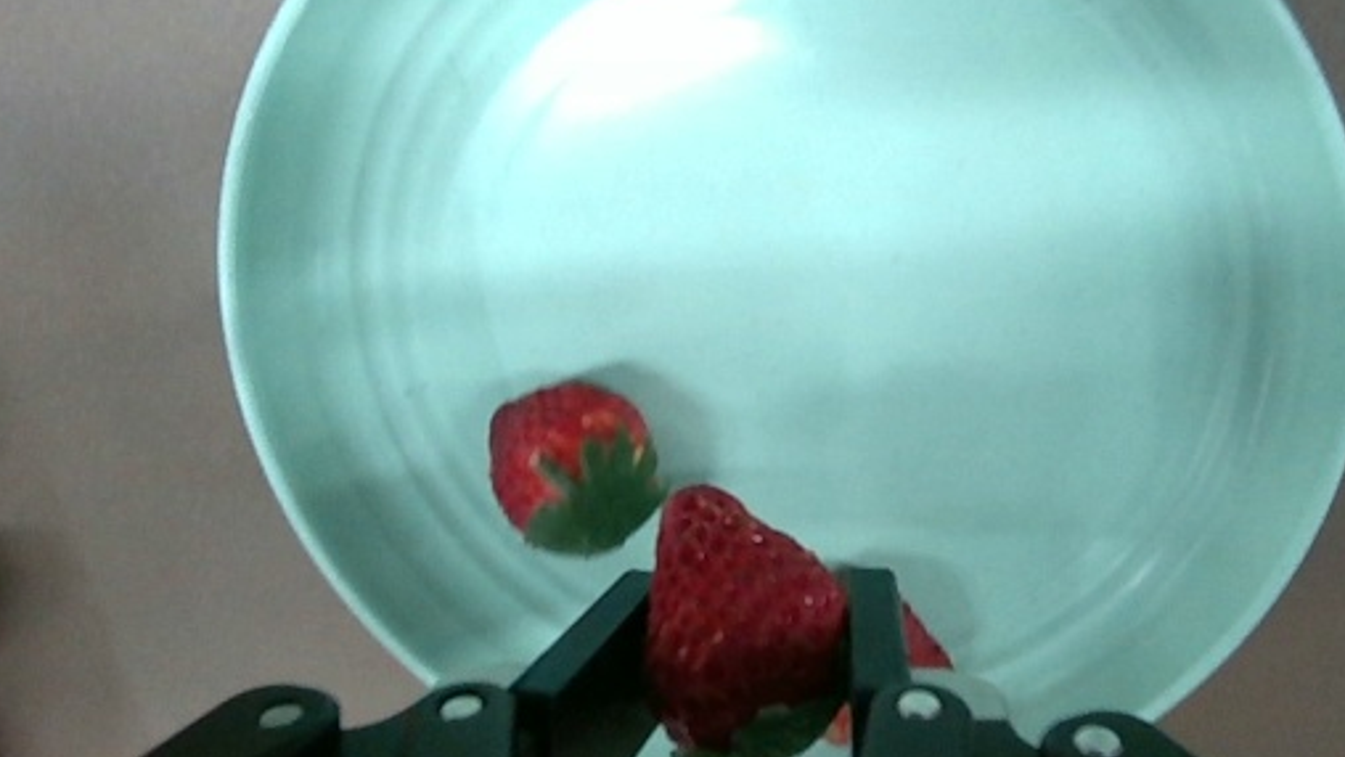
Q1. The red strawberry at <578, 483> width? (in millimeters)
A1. 29

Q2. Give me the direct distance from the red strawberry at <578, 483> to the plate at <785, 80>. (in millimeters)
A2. 81

